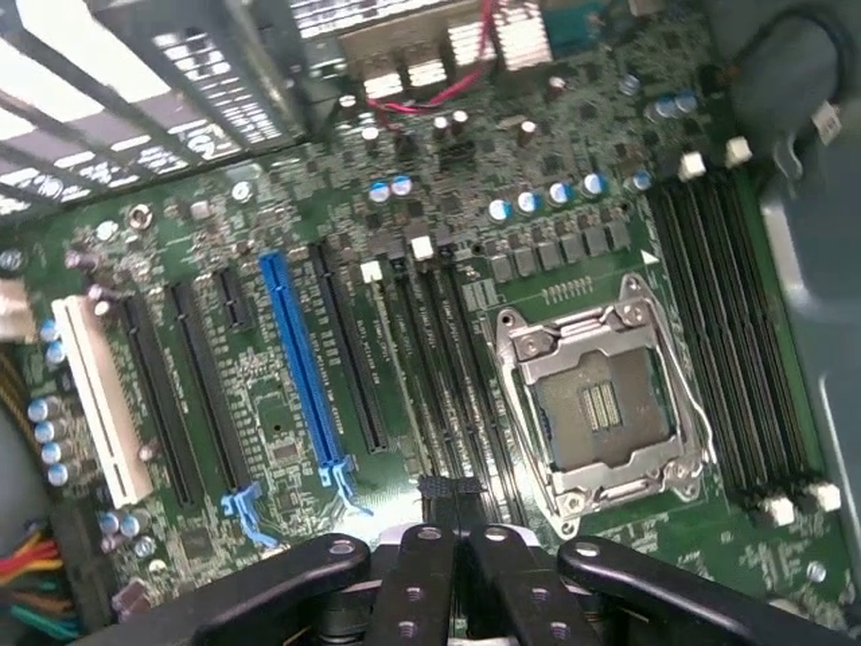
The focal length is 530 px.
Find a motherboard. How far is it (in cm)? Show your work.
Location: (509, 292)
Endpoints: (51, 482), (779, 290)
Span in pixels = sqrt((779 - 51)^2 + (482 - 290)^2) = 753 px
Physical span ≈ 31.8 cm
Depth = focal length * physical span / span in pixels = 530 * 31.8 / 753 = 22.4 cm
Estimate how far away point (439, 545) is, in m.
0.102
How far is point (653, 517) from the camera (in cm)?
23.1
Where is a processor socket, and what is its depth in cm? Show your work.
Location: (599, 396)
Endpoints: (577, 312), (632, 498)
Span in pixels = sqrt((632 - 577)^2 + (498 - 312)^2) = 194 px
Physical span ≈ 8.3 cm
Depth = focal length * physical span / span in pixels = 530 * 8.3 / 194 = 22.7 cm
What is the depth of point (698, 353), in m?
0.225
